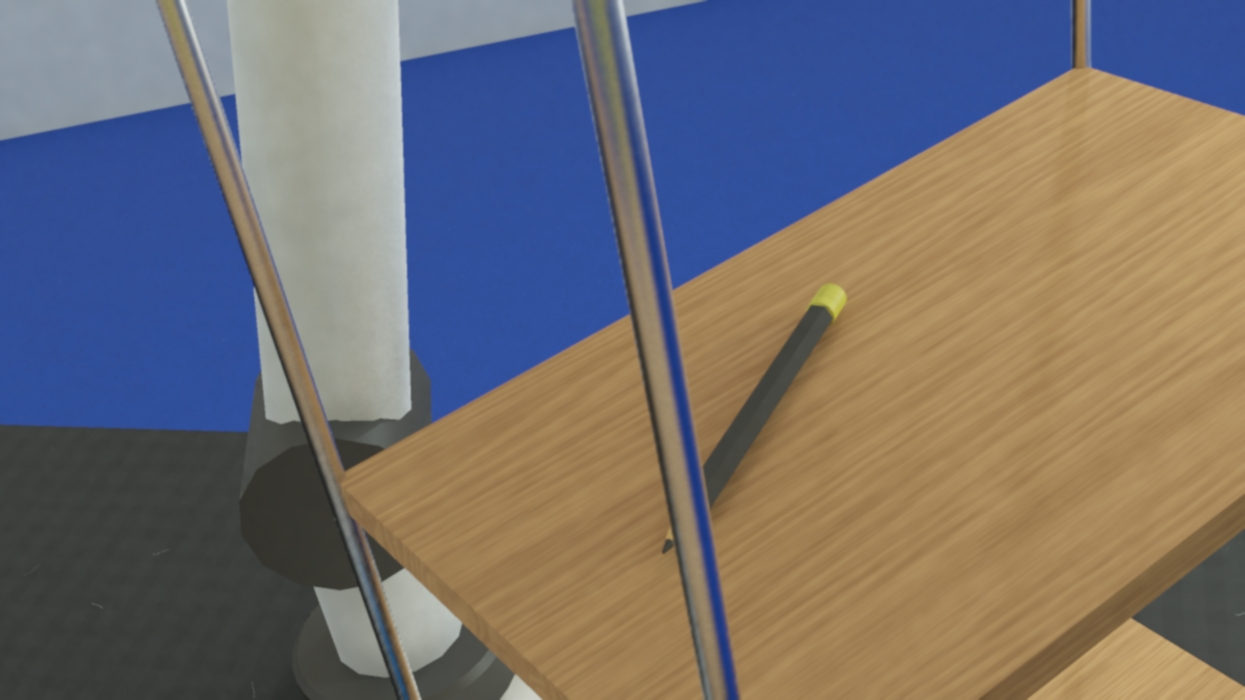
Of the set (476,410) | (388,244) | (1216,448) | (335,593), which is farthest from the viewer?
(335,593)

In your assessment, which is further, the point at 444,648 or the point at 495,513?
the point at 444,648

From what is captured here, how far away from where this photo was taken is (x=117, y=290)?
9.595 feet

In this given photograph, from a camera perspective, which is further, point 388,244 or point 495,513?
point 388,244

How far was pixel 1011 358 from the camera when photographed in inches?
20.77

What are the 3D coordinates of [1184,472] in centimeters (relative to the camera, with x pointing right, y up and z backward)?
(16.5, -3.6, -46.9)

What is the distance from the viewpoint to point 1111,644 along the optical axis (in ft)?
2.718

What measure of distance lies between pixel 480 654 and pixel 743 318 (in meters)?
0.365

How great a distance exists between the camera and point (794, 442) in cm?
50.9

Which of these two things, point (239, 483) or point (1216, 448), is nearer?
point (1216, 448)

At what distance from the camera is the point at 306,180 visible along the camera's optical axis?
0.697 m

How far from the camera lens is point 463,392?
97.52 inches

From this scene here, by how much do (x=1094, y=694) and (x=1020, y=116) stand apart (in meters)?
0.314

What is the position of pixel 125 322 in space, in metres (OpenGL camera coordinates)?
(-0.880, 0.049, -2.823)

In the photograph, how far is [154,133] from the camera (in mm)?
3476

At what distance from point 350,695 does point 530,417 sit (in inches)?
14.64

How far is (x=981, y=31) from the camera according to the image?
10.595ft

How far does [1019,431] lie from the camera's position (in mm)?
496

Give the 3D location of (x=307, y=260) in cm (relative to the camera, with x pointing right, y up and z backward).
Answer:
(-14.2, 4.1, -71.9)

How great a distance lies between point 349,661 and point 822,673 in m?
0.495

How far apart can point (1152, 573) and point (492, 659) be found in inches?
19.27

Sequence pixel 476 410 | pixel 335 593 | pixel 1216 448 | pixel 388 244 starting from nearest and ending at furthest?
pixel 1216 448, pixel 476 410, pixel 388 244, pixel 335 593

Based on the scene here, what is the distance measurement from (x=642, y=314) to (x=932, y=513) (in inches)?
8.44
